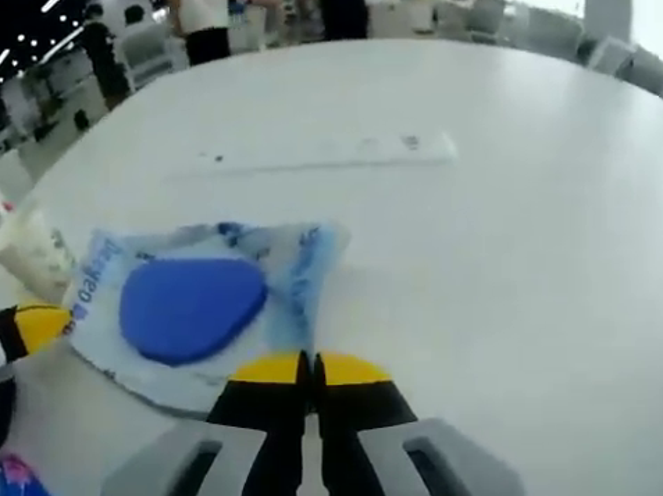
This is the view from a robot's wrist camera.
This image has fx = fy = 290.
If I'm looking through this camera, how far away is the surface at 289,145 in cm?
=> 28.7 cm
Camera distance of the surface at 192,159 in cm?
=> 29.8 cm
Estimate how far from the lens the surface at 192,95 is. Report lengths in cm.
=> 48.7 cm
Tell me the distance from the viewpoint to the surface at 232,229. Report lengths in cm.
=> 19.4 cm
Need depth of the surface at 195,86 from the camera. Report lengths in cm.
=> 52.7 cm
Please report the distance between the lens and the surface at 432,0. Report lengths in cm.
=> 192.9 cm
How far away does the surface at 131,331 sit from the point where this was shot in cm?
=> 14.4 cm
